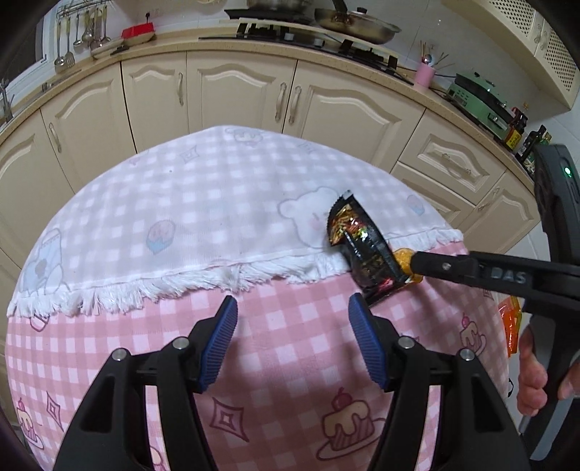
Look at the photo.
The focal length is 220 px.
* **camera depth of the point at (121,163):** 197 millimeters
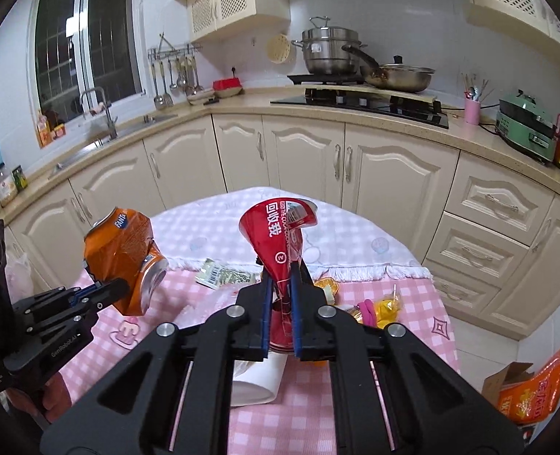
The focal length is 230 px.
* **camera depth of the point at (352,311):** 208 millimeters
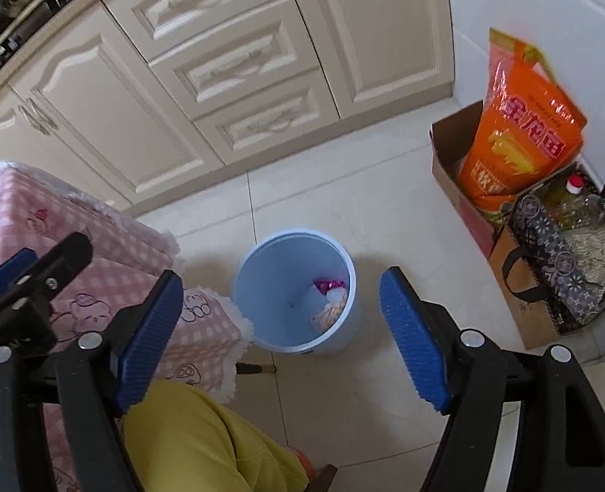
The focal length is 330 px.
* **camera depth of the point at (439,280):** 793 millimeters
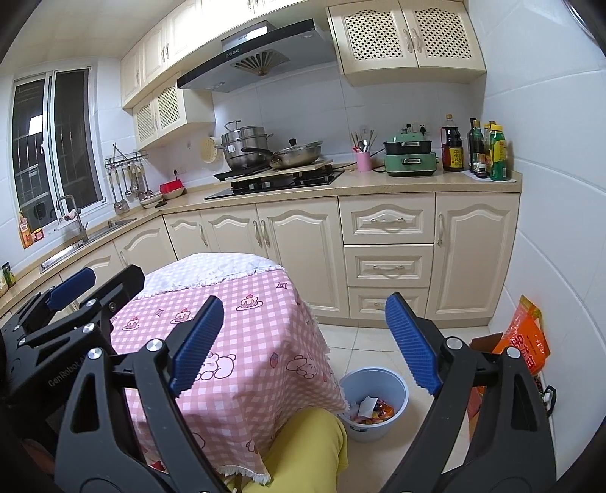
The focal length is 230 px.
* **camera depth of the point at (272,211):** 1094 millimeters
